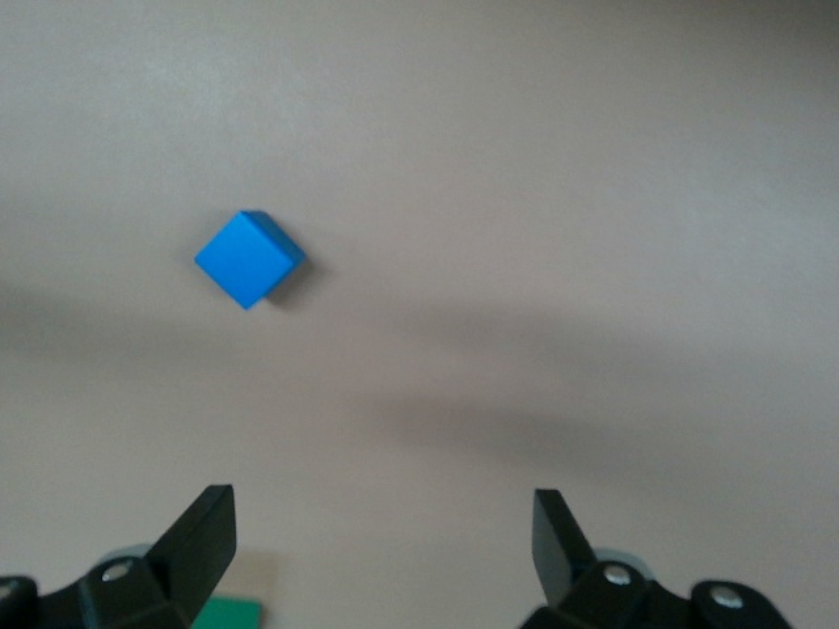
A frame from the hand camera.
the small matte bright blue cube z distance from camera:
34.3 cm
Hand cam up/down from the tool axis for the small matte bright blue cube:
up
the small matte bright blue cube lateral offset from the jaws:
10.3 cm left
